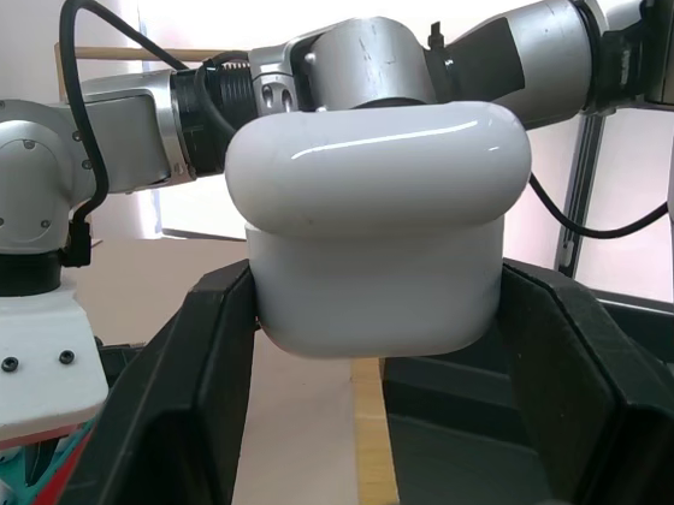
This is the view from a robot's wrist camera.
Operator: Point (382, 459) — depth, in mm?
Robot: 292 millimeters
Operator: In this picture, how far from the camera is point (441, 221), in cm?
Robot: 8.0 centimeters
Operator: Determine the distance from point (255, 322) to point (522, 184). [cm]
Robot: 5.9 centimeters
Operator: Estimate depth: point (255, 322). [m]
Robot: 0.100 meters
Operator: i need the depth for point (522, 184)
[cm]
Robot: 7.9 centimeters
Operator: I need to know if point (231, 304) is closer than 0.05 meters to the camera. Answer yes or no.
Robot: no
